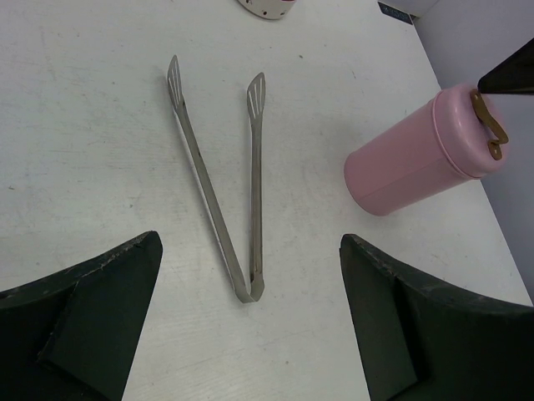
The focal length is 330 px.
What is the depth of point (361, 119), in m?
0.531
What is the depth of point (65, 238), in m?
0.276
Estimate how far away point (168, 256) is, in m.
0.312
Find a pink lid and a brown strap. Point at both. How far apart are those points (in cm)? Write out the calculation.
Pink lid: at (464, 137), depth ≈ 32.8 cm
Brown strap: at (482, 113), depth ≈ 34.8 cm
Gap in the image plane ≈ 4.4 cm
Depth gap = 34.8 − 32.8 = 2.0 cm
Distance = √(gap in the image plane² + depth gap²) = √(4.4² + 2.0²) = 4.8 cm
